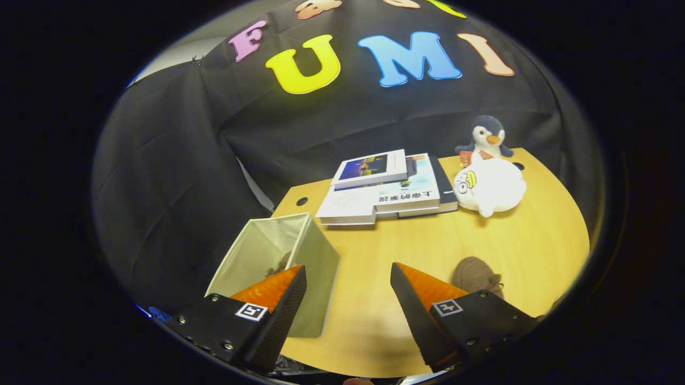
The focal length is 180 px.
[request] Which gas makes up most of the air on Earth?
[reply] Nitrogen
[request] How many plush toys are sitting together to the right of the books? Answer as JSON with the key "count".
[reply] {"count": 2}
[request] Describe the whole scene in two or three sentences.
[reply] Some books are stacked in the middle, with plush toys to their right and an open, pale storage box to the left. Large colourful letters are fixed to a dark cloth behind them. Two gripper jaws with orange inner parts reach in from the bottom, and a fuzzy brown item lies near the right jaw.
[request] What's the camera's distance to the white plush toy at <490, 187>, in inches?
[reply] It's 11.7 inches away.
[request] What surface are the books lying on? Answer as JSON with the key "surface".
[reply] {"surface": "light wooden table"}
